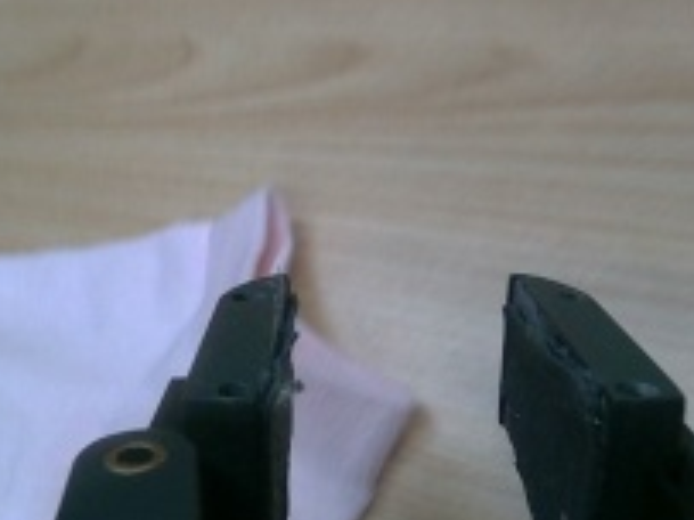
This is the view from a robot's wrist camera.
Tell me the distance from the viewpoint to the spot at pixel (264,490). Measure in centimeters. I'd say 7.4 cm.
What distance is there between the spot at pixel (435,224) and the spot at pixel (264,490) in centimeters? roughly 8.1 cm
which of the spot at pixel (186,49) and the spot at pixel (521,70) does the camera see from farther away It's the spot at pixel (186,49).
